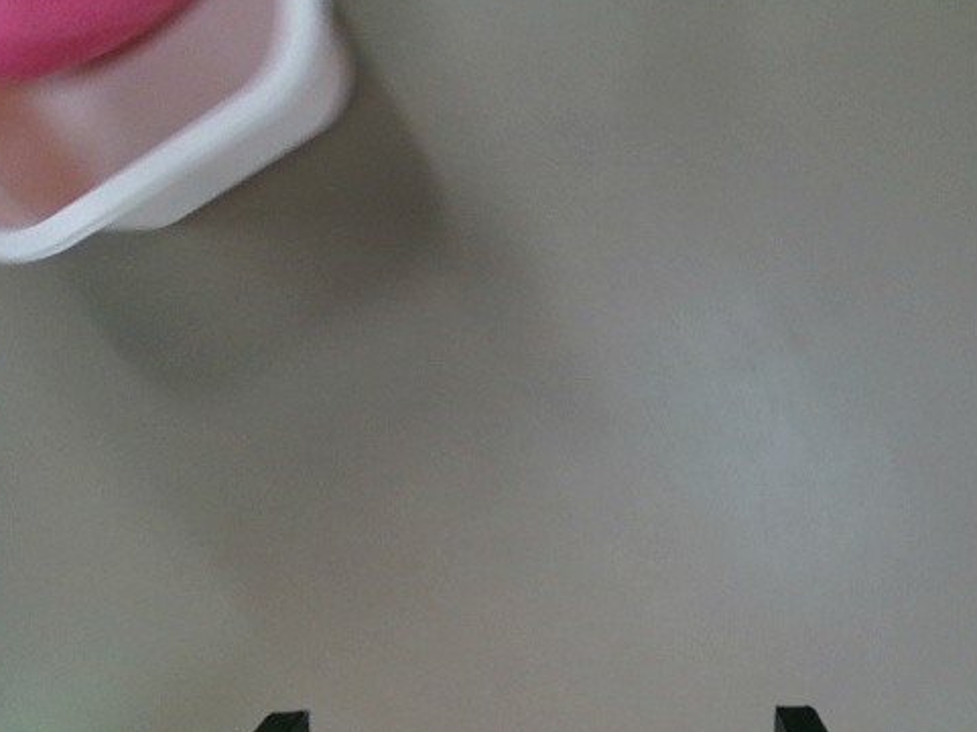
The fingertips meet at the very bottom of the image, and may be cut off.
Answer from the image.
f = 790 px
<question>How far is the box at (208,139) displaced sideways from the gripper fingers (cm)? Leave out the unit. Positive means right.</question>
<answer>-17.1</answer>
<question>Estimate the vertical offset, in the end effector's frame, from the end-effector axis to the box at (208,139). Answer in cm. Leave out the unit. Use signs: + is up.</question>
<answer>17.5</answer>
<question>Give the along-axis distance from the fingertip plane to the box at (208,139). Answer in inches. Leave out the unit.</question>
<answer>9.0</answer>
